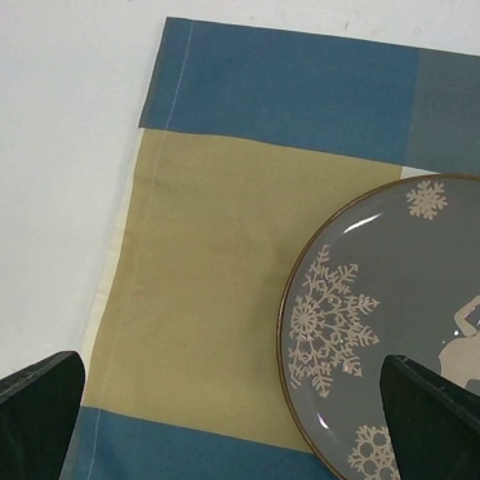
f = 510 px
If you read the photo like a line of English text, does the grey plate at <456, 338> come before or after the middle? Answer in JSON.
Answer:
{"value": "after"}
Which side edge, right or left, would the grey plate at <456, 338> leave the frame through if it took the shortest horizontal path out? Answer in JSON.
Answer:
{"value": "right"}
